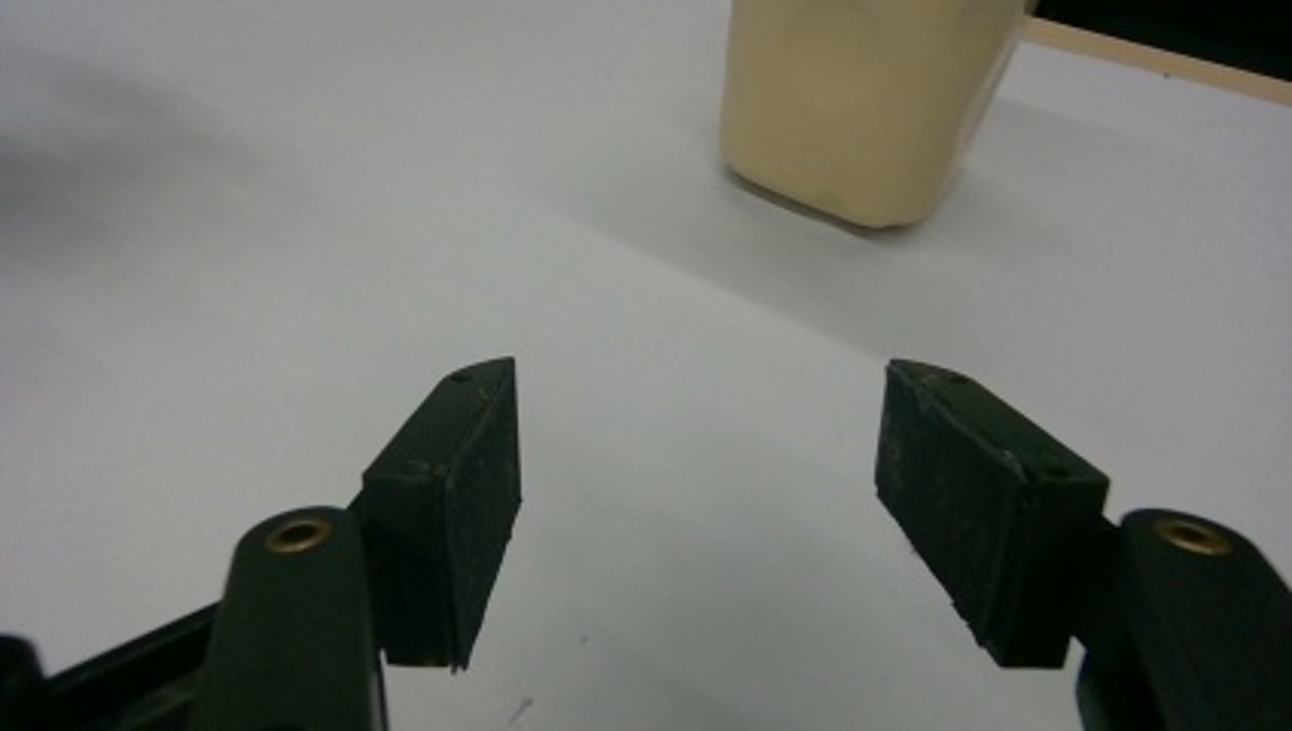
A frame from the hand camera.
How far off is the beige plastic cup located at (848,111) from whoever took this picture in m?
0.206 meters
